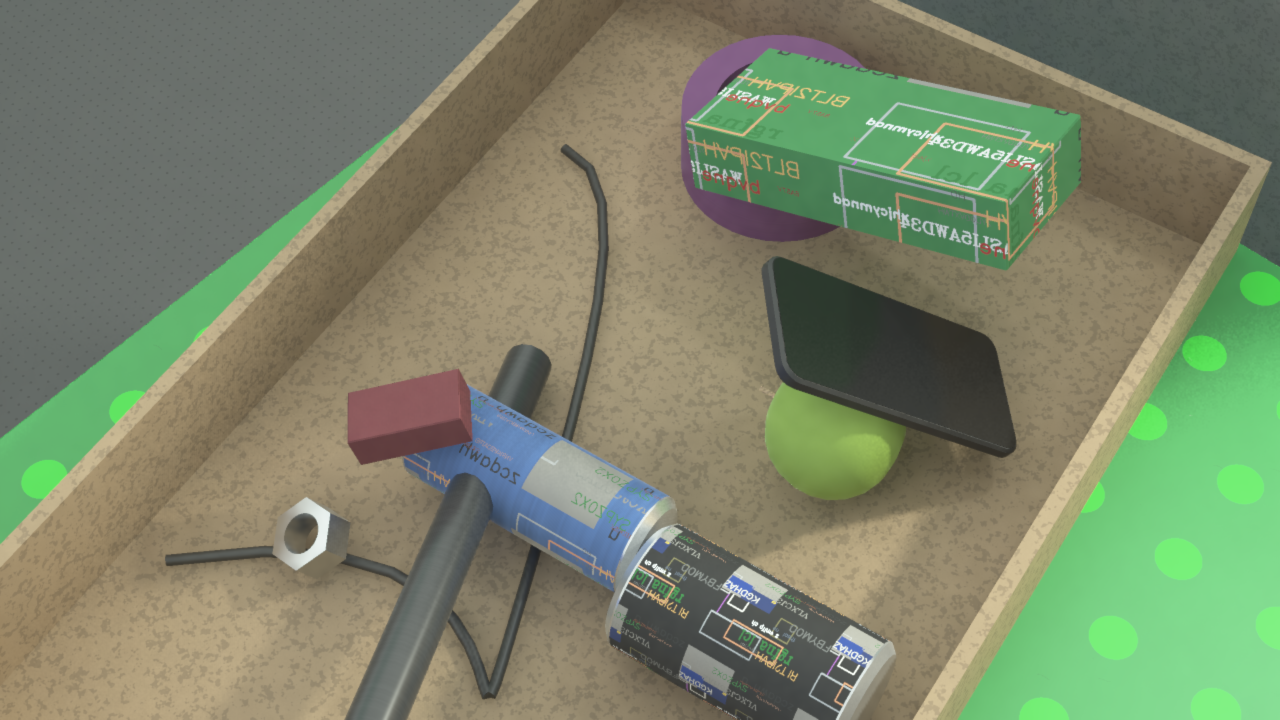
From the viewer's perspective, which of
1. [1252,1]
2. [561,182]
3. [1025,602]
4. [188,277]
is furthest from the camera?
[188,277]

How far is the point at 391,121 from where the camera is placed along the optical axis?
2209mm

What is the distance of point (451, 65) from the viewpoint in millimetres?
2259

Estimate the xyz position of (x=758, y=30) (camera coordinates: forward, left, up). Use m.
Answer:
(1.126, -0.071, 0.197)

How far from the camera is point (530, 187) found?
1.07 m

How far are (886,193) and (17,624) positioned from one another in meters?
0.46

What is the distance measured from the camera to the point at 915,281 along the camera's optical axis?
1031 mm

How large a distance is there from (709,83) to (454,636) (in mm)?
345

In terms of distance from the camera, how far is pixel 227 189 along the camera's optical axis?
7.063 feet

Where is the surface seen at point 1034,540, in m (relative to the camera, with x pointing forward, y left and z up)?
(0.856, -0.179, -0.082)

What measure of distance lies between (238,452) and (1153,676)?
0.47 m

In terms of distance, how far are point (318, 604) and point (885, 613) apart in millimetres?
277

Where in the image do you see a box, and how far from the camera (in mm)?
(888,155), 925 mm

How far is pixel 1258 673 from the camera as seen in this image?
0.90 metres

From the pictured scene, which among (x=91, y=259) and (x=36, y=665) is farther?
(x=91, y=259)

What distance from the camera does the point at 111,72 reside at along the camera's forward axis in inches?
88.95

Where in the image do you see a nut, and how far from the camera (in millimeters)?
(298, 532), 930 millimeters

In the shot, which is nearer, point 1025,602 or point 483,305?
point 1025,602

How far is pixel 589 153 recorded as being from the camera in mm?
1087
